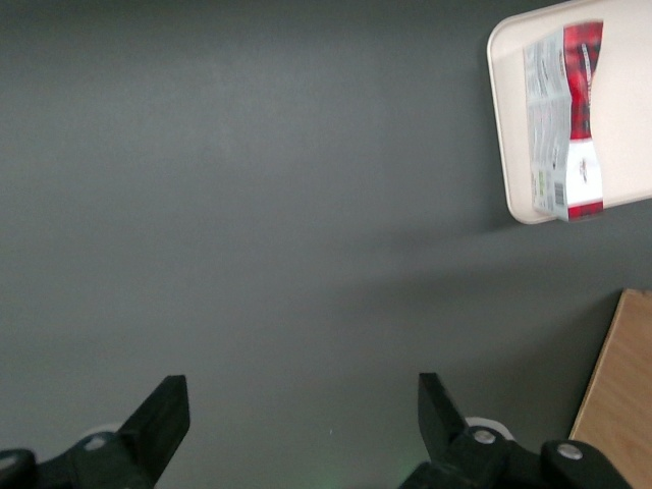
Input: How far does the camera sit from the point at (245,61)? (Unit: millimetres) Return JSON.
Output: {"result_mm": 519}
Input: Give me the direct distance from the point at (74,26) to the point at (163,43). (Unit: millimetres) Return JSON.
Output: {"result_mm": 116}
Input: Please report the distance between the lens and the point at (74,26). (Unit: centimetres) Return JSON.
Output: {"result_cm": 51.3}
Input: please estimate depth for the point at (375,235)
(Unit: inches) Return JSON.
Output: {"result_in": 22.5}
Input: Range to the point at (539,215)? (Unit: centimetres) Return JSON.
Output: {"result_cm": 55.4}
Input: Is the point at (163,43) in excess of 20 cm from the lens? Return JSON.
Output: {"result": true}
